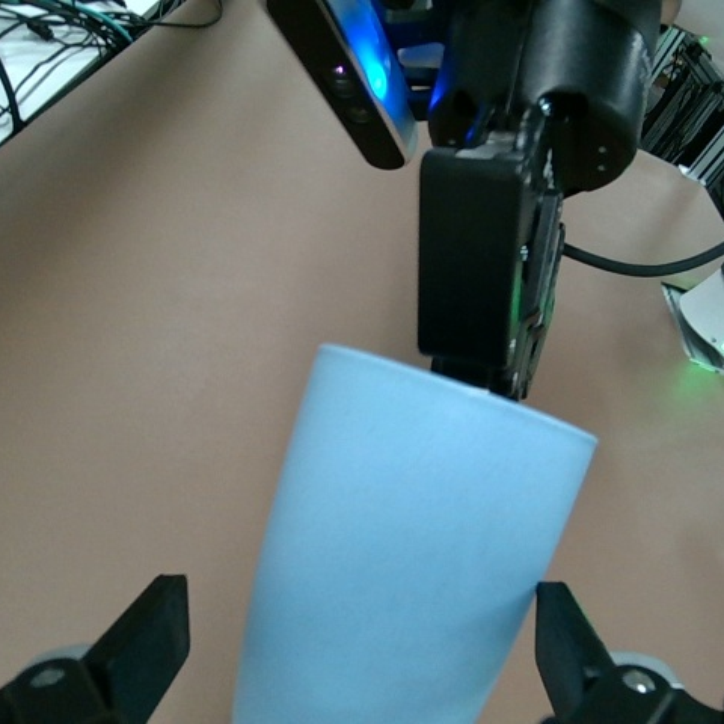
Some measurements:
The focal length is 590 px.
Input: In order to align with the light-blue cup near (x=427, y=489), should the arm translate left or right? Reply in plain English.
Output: Relative to my fingers, the light-blue cup is on my right.
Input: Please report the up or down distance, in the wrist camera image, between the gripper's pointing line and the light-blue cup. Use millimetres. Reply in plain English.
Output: In the wrist view, the vertical jog that puts the tool tip in line with the light-blue cup is 32 mm up.
